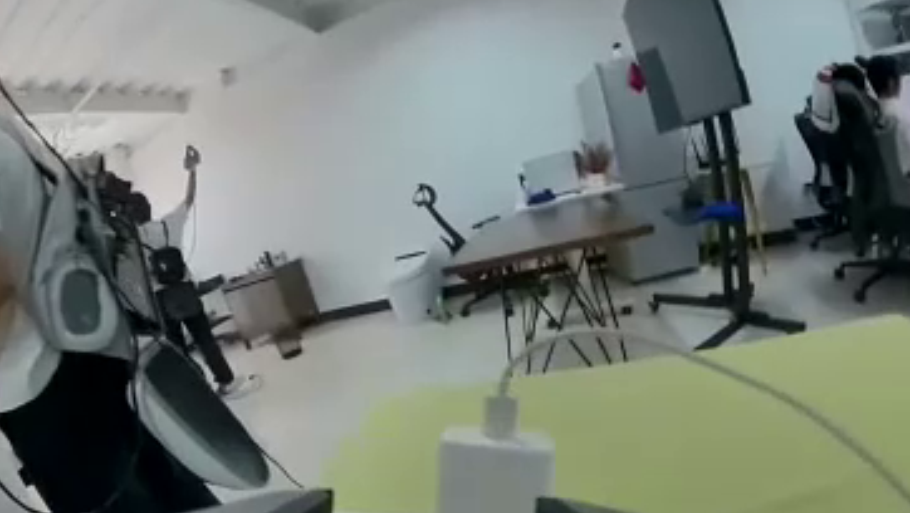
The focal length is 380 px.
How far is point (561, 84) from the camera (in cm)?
255.7
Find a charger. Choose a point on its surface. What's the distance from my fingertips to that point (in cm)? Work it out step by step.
Where the fingertips would meet: at (415, 490), depth ≈ 10.7 cm
Charger: at (493, 486), depth ≈ 16.4 cm
Ahead = object depth - fingertip depth = 16.4 - 10.7 = 5.7 cm
Right of the fingertips ≈ 3.2 cm
Down from the fingertips ≈ 2.7 cm
Distance = √(ahead² + right² + down²) = √(5.7² + 3.2² + 2.7²) = 7.1 cm
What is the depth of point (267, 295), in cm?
345.4
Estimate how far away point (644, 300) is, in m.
2.157
